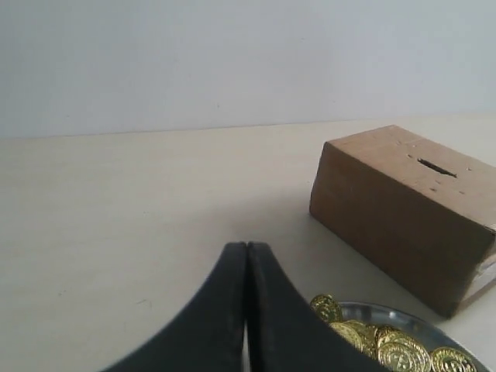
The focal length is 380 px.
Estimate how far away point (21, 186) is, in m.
0.49
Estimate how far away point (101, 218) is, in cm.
44.3
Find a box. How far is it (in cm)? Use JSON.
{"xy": [411, 201], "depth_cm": 35.9}
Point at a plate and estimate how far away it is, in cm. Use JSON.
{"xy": [429, 335], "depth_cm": 33.0}
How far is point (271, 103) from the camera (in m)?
0.71
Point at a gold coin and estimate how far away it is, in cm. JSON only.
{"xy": [448, 359], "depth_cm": 30.5}
